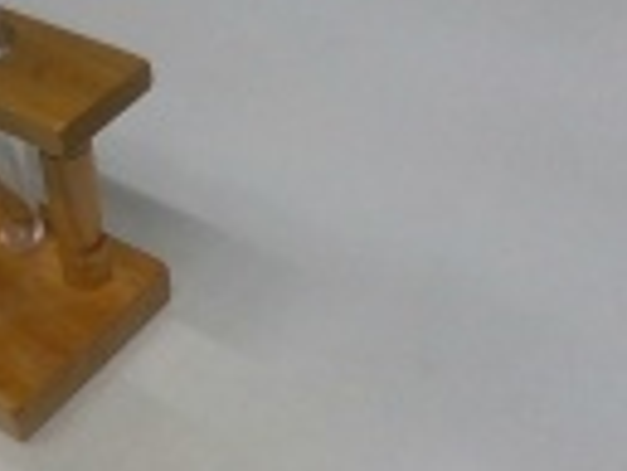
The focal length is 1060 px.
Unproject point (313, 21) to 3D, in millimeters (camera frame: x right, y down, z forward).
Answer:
(-2, -87, 437)

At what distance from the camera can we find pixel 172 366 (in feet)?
0.982

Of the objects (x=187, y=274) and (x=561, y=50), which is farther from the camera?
(x=561, y=50)

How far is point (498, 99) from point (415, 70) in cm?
3.3

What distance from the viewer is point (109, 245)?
11.99 inches

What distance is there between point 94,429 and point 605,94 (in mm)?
226

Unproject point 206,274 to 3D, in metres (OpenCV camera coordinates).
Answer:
(-0.034, 0.012, 0.327)

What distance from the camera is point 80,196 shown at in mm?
277

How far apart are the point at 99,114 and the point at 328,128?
143 millimetres

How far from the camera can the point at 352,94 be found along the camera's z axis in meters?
0.401

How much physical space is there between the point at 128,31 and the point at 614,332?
0.226 metres

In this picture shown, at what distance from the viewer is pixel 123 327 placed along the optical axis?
0.979 ft

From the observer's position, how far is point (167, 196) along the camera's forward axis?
0.354 meters

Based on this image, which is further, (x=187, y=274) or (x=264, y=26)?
(x=264, y=26)

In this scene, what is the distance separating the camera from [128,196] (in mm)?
354

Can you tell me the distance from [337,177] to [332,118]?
1.31 inches

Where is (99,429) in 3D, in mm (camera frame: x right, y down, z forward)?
(-58, 53, 281)

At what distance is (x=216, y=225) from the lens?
1.130 ft

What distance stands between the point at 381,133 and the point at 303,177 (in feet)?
0.120

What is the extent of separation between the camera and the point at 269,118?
0.388 meters
